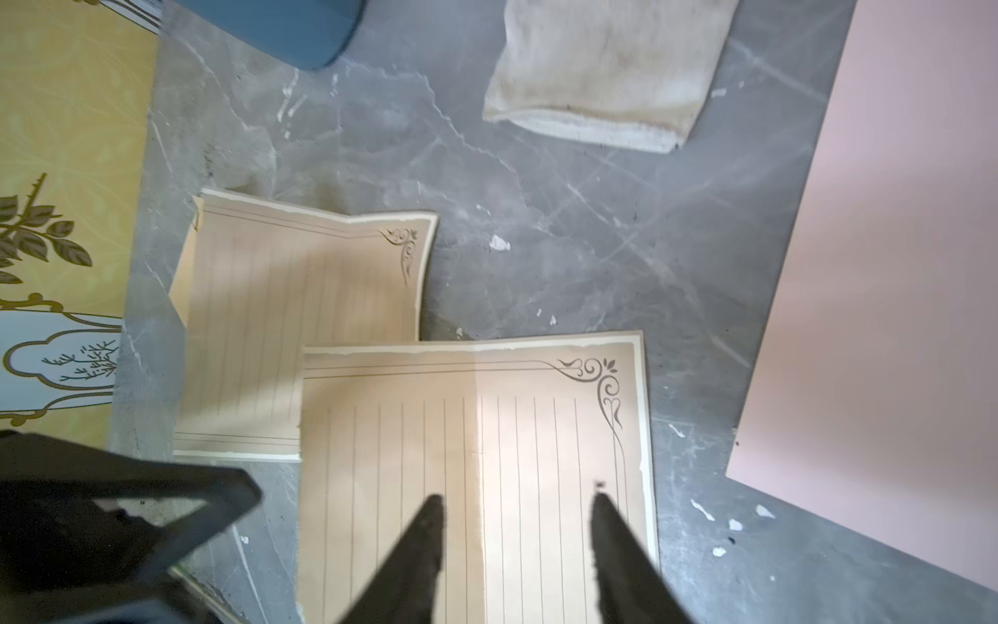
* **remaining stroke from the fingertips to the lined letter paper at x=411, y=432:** 11.6 cm
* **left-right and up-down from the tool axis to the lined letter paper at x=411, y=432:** 6.8 cm left / 8.5 cm down
